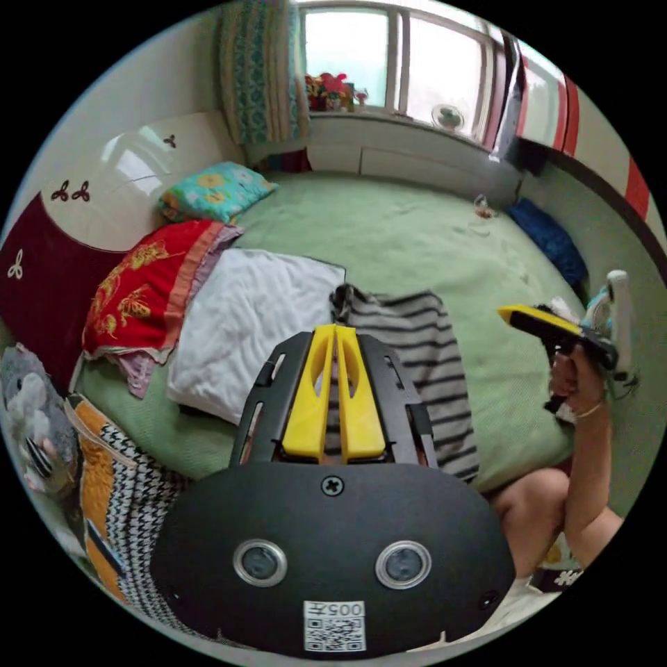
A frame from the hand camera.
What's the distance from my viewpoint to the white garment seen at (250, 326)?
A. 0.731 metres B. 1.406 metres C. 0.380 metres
C.
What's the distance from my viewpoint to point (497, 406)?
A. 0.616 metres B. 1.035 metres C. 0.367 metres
C.
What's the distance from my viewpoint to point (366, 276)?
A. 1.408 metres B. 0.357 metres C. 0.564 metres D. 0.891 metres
C.
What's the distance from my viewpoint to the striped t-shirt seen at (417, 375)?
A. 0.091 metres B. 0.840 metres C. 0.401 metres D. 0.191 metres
C.
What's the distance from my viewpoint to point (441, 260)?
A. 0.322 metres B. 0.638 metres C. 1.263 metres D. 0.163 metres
B.
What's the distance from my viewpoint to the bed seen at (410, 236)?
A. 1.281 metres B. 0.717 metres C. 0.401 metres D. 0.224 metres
B.
